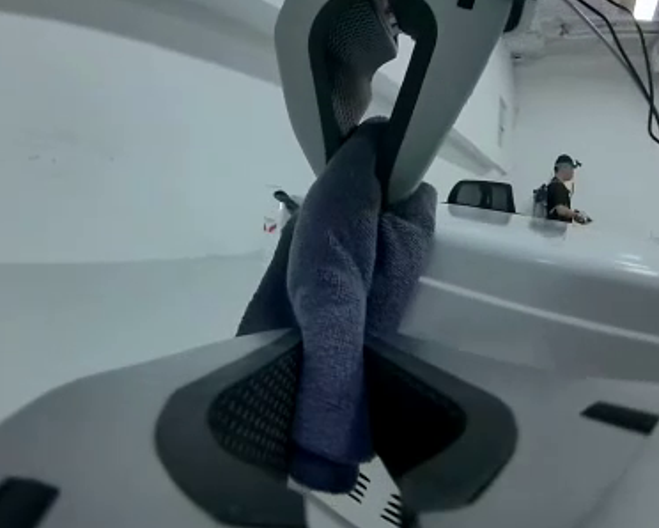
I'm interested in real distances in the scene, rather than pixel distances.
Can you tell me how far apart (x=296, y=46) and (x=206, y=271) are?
654 millimetres

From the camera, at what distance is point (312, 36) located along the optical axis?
86mm

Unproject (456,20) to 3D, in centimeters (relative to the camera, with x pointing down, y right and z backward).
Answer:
(-8.1, 4.5, -6.2)

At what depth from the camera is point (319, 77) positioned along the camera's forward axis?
0.10 meters

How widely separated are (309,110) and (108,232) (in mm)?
706

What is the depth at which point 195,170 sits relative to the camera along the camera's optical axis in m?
0.66

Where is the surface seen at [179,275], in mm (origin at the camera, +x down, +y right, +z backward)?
(39, -360, -606)

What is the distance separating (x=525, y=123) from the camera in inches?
108.02

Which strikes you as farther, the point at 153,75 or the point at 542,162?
the point at 542,162

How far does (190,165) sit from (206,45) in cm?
35.1

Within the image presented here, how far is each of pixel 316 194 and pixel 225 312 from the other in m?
0.47

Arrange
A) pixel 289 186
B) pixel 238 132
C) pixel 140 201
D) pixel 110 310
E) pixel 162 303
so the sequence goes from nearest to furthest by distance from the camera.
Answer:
1. pixel 110 310
2. pixel 162 303
3. pixel 140 201
4. pixel 238 132
5. pixel 289 186

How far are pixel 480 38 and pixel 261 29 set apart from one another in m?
0.88

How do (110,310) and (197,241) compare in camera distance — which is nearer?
(110,310)

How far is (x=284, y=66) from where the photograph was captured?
9.7 cm

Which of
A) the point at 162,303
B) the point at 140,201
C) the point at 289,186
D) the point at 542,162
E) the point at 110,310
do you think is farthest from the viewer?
the point at 542,162

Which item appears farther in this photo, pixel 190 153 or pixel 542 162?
pixel 542 162

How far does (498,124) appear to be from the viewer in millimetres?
2277

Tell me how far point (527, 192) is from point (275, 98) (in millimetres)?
3589

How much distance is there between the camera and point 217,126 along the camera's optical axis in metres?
0.66

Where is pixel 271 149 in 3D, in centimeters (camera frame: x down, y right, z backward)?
(-36.8, -19.1, -80.3)

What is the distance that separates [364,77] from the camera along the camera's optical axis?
113mm

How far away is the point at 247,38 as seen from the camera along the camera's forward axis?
606 mm
